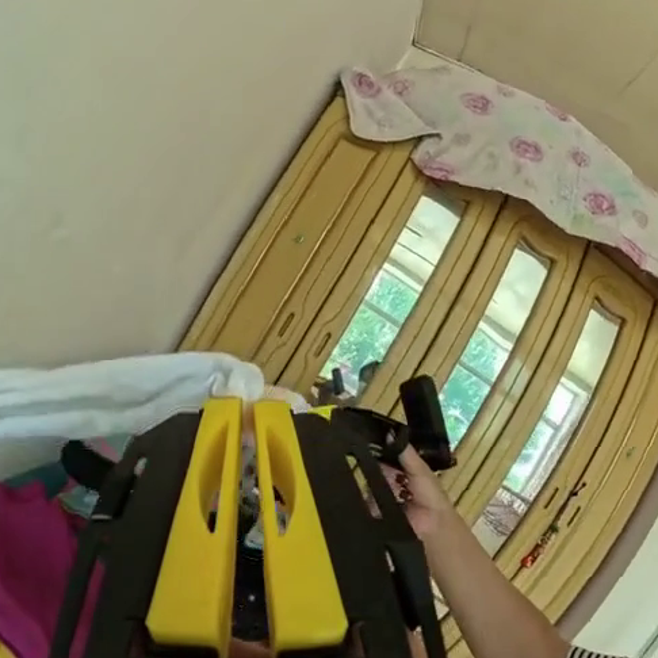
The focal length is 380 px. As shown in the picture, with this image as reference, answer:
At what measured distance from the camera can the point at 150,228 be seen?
881 mm

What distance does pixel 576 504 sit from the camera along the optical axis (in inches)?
49.54

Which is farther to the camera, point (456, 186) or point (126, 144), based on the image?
point (456, 186)

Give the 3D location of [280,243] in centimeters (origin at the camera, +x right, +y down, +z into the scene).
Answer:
(-16.7, -31.7, 139.6)

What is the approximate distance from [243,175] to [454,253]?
0.799 metres

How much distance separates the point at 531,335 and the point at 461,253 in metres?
0.399

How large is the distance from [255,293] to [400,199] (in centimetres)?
65.3

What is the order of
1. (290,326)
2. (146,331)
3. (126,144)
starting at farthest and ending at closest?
(290,326)
(146,331)
(126,144)

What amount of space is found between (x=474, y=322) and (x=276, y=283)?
2.377ft

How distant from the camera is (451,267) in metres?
1.420

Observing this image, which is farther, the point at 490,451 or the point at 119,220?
the point at 490,451

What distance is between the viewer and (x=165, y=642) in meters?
0.046

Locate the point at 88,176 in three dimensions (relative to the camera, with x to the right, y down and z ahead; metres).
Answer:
(-0.435, -0.318, 0.618)

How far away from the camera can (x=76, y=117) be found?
52.4 cm

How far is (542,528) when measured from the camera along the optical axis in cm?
123.4

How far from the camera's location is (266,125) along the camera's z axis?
1.197m

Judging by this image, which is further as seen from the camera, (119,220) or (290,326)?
(290,326)

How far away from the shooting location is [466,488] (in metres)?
1.258

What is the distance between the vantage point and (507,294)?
142.1cm

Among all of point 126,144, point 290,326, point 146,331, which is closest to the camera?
point 126,144

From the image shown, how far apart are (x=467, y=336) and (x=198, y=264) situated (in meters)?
0.963

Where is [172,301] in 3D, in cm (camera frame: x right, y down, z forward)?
(-48.6, -10.1, 114.6)

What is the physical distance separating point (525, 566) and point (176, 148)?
1.767m
